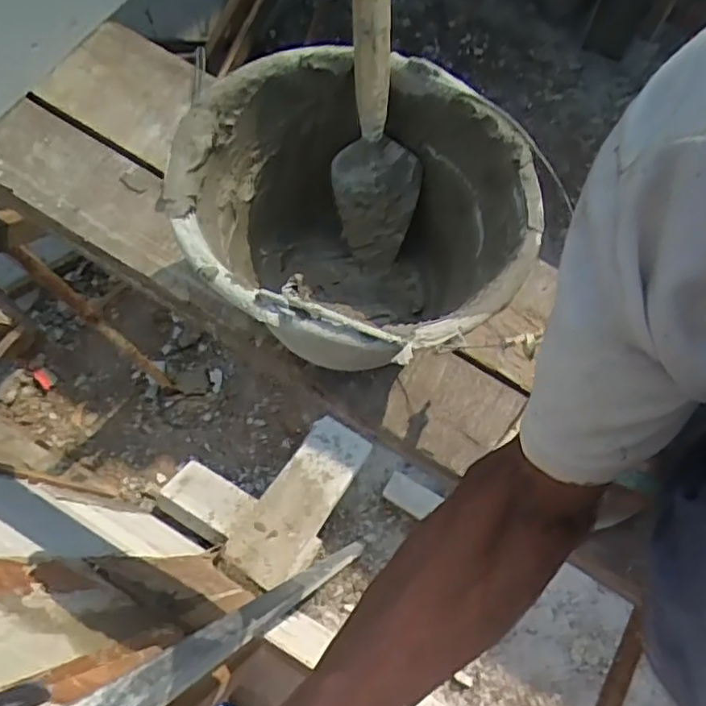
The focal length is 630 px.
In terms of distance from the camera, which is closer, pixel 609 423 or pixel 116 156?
pixel 609 423

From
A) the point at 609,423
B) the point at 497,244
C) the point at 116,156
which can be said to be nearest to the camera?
the point at 609,423

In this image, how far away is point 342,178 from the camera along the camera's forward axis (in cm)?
61.7

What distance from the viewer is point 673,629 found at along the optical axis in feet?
0.890

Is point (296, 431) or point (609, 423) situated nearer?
point (609, 423)

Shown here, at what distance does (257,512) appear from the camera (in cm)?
204.4

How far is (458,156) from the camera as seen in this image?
55.5 cm

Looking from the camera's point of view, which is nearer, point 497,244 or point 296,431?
point 497,244

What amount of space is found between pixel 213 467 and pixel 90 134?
1.979 m

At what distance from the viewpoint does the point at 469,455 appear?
64.2cm

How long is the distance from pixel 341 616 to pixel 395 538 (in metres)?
0.356

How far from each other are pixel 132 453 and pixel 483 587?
2.462 metres

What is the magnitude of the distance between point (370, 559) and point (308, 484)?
0.555 metres

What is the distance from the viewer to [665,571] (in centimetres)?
28.7

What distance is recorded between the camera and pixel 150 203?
71.3 cm

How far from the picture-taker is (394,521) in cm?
247.8

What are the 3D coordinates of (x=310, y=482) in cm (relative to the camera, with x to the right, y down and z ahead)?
(-14.4, 43.9, 212.0)

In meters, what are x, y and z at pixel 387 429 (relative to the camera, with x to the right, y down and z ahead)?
(0.036, 0.081, 0.658)

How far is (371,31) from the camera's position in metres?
0.492

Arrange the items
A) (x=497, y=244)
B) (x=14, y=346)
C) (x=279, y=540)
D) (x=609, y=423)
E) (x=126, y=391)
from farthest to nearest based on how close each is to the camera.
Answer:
(x=126, y=391), (x=279, y=540), (x=14, y=346), (x=497, y=244), (x=609, y=423)

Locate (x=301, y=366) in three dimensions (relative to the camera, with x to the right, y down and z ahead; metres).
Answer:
(-0.054, 0.014, 0.657)

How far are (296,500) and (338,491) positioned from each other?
0.470 feet

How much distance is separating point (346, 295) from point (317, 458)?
5.110 feet
